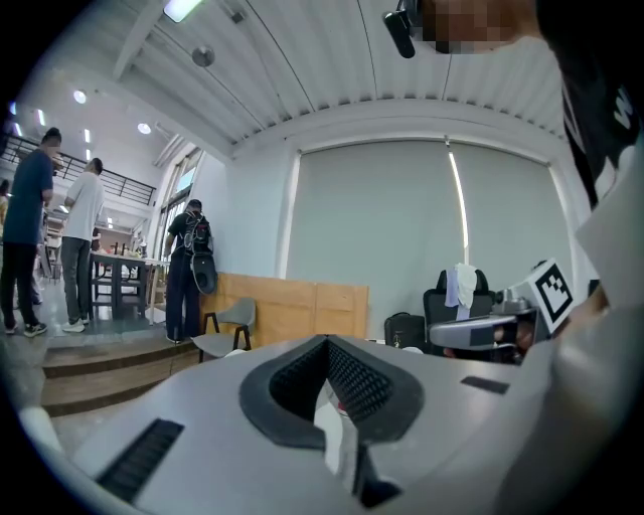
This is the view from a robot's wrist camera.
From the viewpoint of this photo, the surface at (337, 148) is 1.58 meters away.
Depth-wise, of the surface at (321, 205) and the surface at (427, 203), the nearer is the surface at (427, 203).
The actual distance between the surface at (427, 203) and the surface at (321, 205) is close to 1.05 meters.
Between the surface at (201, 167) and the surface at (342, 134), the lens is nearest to the surface at (342, 134).
